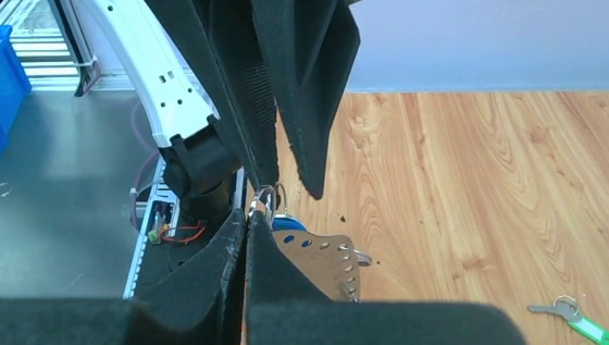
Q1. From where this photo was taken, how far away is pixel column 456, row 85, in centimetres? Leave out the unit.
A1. 86.4

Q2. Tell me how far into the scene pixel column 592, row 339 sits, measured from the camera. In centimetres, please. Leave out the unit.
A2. 52.2

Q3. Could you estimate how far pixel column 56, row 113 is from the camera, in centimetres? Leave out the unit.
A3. 74.5

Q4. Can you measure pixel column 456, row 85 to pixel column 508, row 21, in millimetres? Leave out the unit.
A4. 138

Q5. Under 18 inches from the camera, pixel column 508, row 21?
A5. No.

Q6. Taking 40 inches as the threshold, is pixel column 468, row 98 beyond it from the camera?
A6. No.

